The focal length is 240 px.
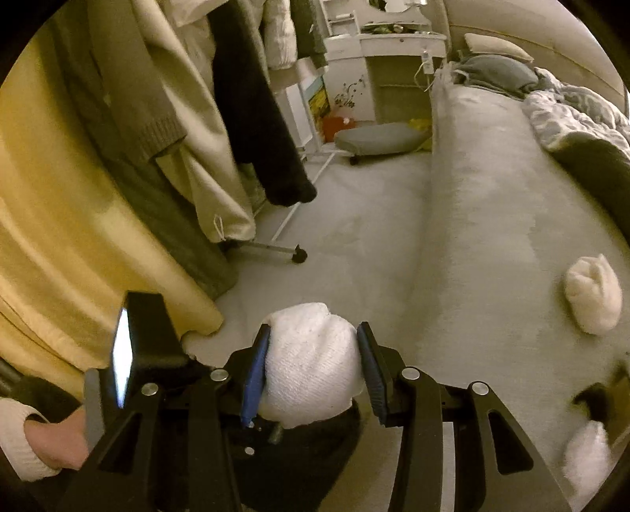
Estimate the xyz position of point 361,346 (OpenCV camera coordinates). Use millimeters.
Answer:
(21, 36, 103)

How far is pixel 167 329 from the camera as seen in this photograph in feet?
0.37

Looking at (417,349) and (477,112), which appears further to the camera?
(477,112)

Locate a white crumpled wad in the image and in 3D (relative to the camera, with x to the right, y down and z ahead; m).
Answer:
(311, 362), at (-0.001, 0.041, 0.096)

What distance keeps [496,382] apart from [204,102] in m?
0.52

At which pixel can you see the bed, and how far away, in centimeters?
[492, 197], 22.3 centimeters

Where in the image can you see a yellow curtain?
[59, 236]

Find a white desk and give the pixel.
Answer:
(394,43)

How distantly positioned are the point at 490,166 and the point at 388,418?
0.36m

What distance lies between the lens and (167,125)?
0.852 feet

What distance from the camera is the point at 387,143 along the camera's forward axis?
42.17 inches

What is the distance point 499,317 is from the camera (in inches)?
5.61

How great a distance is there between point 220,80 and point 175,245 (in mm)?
443

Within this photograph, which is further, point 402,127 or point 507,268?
point 402,127

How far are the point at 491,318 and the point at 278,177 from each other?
18.60 inches

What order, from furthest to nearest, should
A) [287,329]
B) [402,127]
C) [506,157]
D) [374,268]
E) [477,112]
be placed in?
1. [402,127]
2. [374,268]
3. [477,112]
4. [506,157]
5. [287,329]

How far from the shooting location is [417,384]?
6.9 centimetres

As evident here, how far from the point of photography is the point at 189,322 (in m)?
0.63

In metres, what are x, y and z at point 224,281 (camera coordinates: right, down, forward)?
(-0.304, 0.054, 0.779)

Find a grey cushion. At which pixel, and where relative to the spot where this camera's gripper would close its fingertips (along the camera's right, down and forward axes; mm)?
(378,138), offset (325, -683, 950)

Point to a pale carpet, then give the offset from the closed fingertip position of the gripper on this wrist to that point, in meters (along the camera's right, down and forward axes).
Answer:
[354,221], offset (0.150, -0.203, 0.753)

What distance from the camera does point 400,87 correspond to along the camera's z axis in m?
1.19

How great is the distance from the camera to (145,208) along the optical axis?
0.48 meters
